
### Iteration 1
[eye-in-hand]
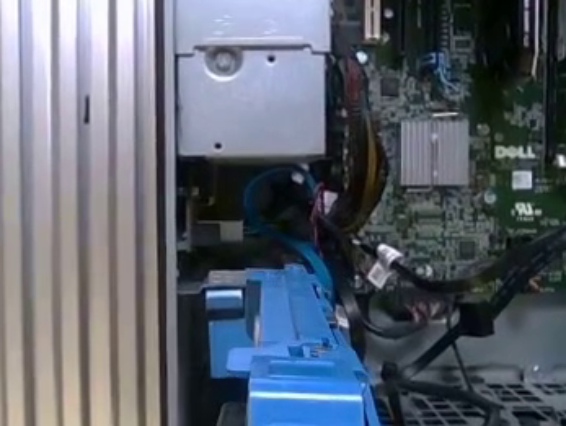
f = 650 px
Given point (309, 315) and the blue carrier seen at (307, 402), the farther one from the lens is point (309, 315).
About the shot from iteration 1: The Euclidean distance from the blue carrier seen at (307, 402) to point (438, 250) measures 12.8 inches.

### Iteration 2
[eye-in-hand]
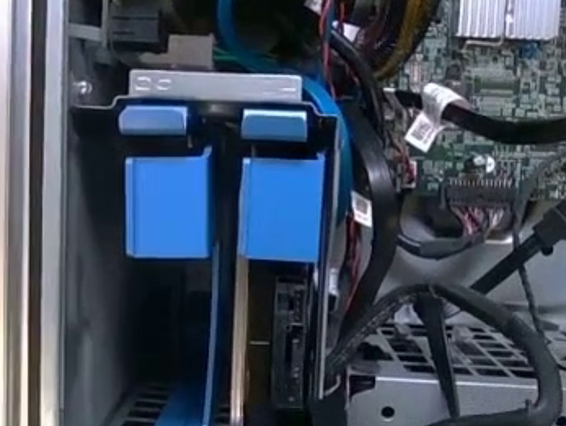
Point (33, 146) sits 5.9 inches from the camera.
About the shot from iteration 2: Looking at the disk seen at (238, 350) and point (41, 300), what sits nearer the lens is point (41, 300).
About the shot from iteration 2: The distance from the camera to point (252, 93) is 6.4 inches.
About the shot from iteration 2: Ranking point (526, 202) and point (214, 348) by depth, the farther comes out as point (526, 202).
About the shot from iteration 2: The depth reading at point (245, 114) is 6.4 inches.
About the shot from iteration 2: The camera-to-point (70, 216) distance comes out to 6.4 inches.
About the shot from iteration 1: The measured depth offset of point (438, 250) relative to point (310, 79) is 6.0 inches.
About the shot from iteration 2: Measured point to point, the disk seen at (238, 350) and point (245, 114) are 2.5 inches apart.
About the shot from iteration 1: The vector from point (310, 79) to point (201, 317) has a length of 4.6 inches.
